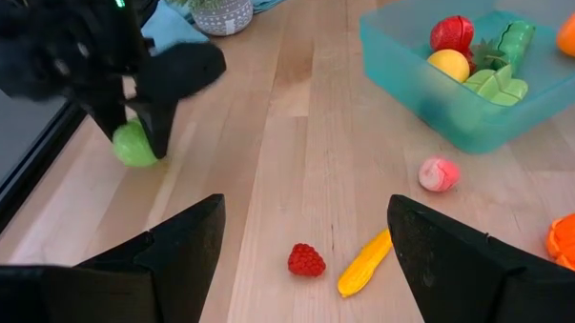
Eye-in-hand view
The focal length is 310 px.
Question: If the image were rotated by two quarter turns, would the small orange toy fruit at 564,240 sit on the left or right?
Answer: left

Question: If you extend the line from the small orange toy fruit at 564,240 through the red strawberry at 306,262 beyond the red strawberry at 306,262, does it keep heading left or right horizontally?
Answer: left

